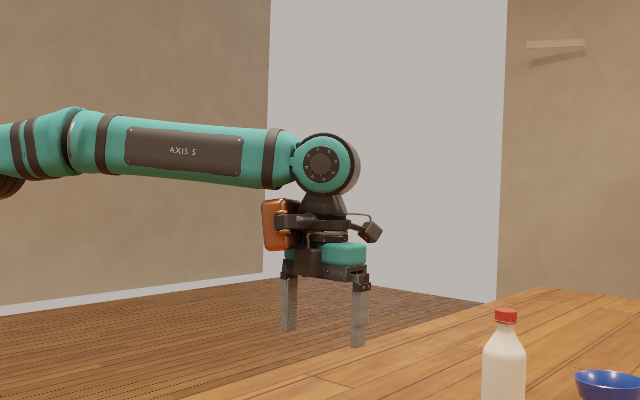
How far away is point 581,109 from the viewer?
15.734ft

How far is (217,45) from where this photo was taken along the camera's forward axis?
6607 millimetres

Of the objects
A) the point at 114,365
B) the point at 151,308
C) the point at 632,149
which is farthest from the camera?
the point at 151,308

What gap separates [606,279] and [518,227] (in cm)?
81.8

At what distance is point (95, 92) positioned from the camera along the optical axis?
5499 mm

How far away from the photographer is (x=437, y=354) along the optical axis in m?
1.309

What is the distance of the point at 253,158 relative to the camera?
77.5 cm

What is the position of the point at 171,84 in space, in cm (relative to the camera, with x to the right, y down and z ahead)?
(-157.0, -122.1, 615.1)

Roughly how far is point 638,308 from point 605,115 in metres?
3.188

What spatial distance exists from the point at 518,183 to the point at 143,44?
3.880 m

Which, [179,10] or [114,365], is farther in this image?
[179,10]

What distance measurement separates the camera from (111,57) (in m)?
5.611

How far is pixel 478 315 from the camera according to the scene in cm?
174.0

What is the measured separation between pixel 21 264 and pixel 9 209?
490 millimetres

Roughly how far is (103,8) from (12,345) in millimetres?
3274

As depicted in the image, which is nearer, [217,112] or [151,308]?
[151,308]

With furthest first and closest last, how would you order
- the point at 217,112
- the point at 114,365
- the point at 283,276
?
the point at 217,112, the point at 114,365, the point at 283,276

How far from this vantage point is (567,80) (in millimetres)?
4868

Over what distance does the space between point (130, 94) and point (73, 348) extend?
287.2 centimetres

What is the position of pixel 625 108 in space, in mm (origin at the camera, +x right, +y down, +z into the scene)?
(2407, -721, 4586)

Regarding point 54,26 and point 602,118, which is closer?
point 602,118

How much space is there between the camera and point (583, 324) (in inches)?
65.49

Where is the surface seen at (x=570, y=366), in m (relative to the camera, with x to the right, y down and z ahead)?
(0.538, 0.358, 1.250)
